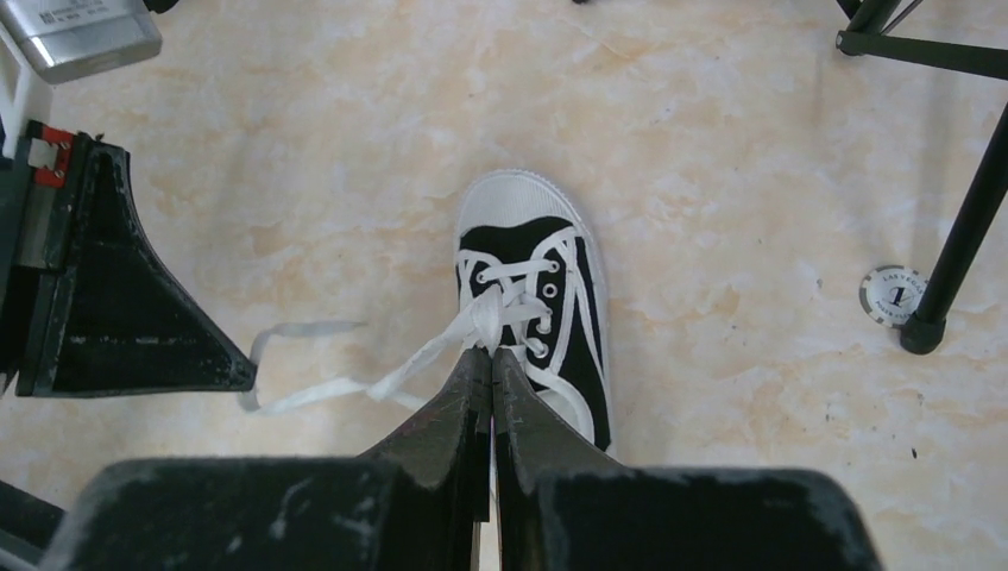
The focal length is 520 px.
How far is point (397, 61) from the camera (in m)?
0.436
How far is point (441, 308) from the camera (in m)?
0.370
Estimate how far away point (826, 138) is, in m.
0.347
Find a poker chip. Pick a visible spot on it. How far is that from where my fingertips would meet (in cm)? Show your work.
Where the fingertips would meet: pixel (490, 360), depth ≈ 14.9 cm
Poker chip: pixel (892, 294), depth ≈ 31.1 cm
Forward = object depth − fingertip depth = 31.1 − 14.9 = 16.2 cm
Right of the fingertips ≈ 24.2 cm
Down from the fingertips ≈ -1.7 cm
Total distance = √(forward² + right² + down²) = √(16.2² + 24.2² + (-1.7)²) = 29.2 cm
